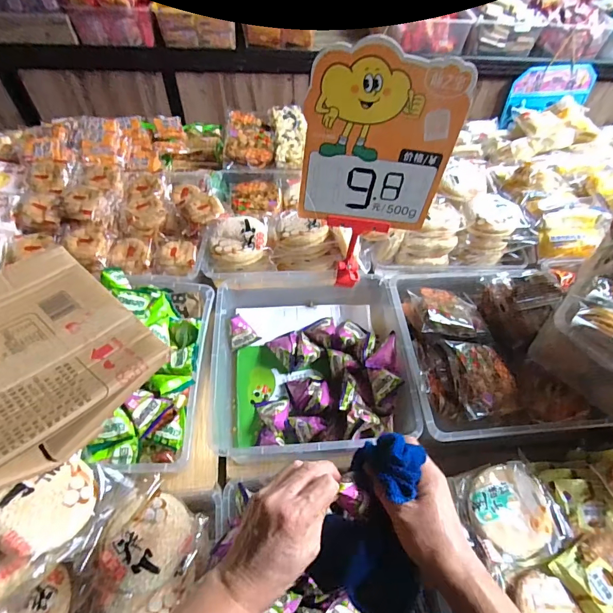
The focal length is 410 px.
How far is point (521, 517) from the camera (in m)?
0.53
